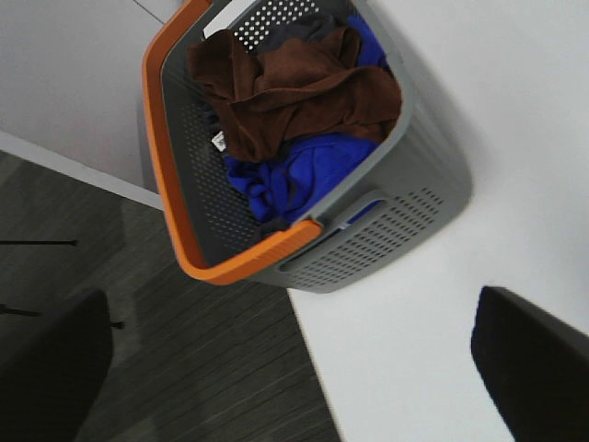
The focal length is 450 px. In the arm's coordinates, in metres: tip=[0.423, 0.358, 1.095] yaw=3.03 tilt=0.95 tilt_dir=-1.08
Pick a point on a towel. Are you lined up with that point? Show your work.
Towel: pixel (303, 87)
Spot straight below the gripper: (546, 363)
Gap right in the image ~ -0.167 m
Gap up in the image ~ 0.279 m
Image right, in the arm's axes = (cos(yaw), sin(yaw)) = (cos(3.03), sin(3.03)) = (-0.994, 0.111)
Image up, in the arm's axes = (-sin(yaw), cos(yaw)) = (-0.111, -0.994)
Move = gap right * image right + gap up * image up = -0.167 * (-0.994, 0.111) + 0.279 * (-0.111, -0.994) = (0.135, -0.296) m
Target = tip + move = (0.423, 0.358) + (0.135, -0.296) = (0.558, 0.062) m
Length of the move = sqrt(0.135**2 + (-0.296)**2) = 0.325 m
Lined up (within 0.02 m)? 0.325 >= 0.02, so no
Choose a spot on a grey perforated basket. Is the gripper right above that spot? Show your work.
Grey perforated basket: pixel (396, 231)
Spot straight below the gripper: (546, 363)
Gap right in the image ~ -0.097 m
Gap up in the image ~ 0.118 m
Image right, in the arm's axes = (cos(yaw), sin(yaw)) = (cos(3.03), sin(3.03)) = (-0.994, 0.111)
Image up, in the arm's axes = (-sin(yaw), cos(yaw)) = (-0.111, -0.994)
Move = gap right * image right + gap up * image up = -0.097 * (-0.994, 0.111) + 0.118 * (-0.111, -0.994) = (0.083, -0.128) m
Target = tip + move = (0.423, 0.358) + (0.083, -0.128) = (0.506, 0.230) m
Length of the move = sqrt(0.083**2 + (-0.128)**2) = 0.153 m
Lined up (within 0.02 m)? 0.153 >= 0.02, so no
